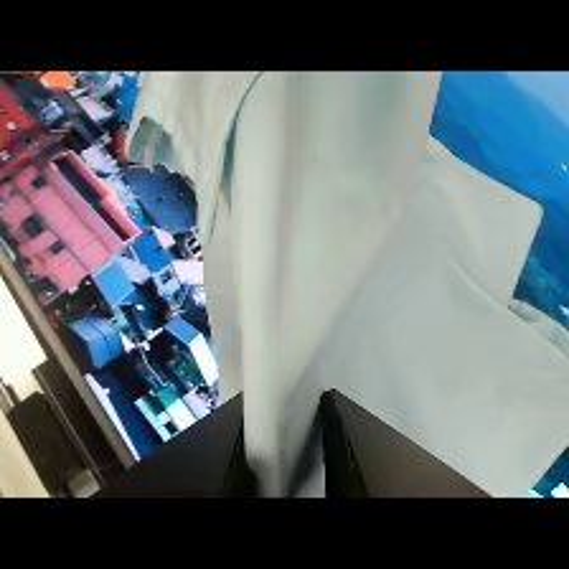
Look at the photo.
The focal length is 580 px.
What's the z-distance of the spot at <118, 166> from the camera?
69.6 cm.

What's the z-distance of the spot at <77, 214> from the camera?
68.3 cm.

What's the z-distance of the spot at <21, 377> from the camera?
63.3 cm.

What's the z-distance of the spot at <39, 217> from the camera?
68.9 cm.

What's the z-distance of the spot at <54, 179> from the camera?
70.3 cm.

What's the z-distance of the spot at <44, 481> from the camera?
59.4 cm.

